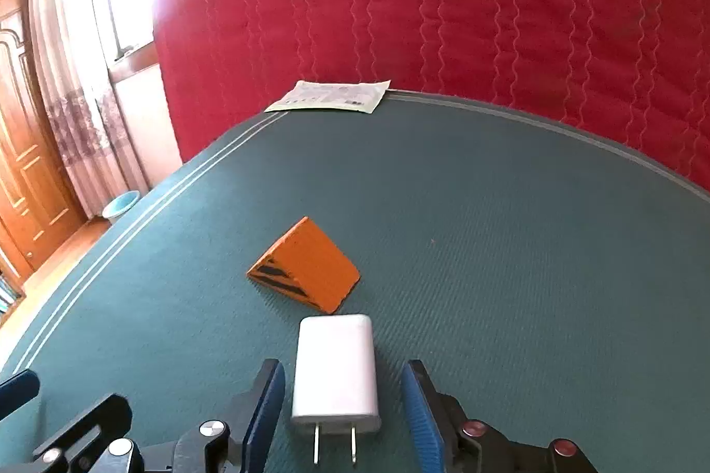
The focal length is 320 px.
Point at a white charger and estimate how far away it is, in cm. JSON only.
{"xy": [338, 371], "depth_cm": 11.1}
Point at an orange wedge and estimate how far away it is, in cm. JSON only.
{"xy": [307, 264], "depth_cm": 15.4}
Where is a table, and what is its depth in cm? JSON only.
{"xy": [522, 223], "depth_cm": 18.5}
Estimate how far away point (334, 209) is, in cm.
21.1
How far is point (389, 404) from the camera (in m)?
0.12
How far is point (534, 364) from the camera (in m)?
0.12
